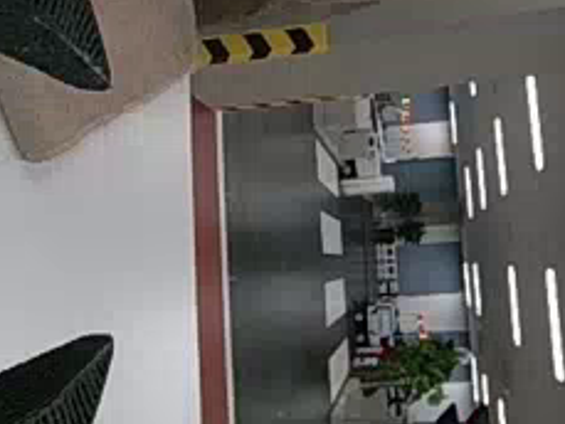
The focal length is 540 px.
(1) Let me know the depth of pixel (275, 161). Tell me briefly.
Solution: Roughly 4.78 m from the viewpoint.
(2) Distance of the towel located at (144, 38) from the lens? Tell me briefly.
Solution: Roughly 0.62 m from the viewpoint.
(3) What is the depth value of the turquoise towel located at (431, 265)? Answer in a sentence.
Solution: I don't see a turquoise towel.
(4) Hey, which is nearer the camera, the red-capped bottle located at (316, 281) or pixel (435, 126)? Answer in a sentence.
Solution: I don't see the red-capped bottle anywhere in the frame.
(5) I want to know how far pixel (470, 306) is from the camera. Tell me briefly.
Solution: Approximately 9.87 m.
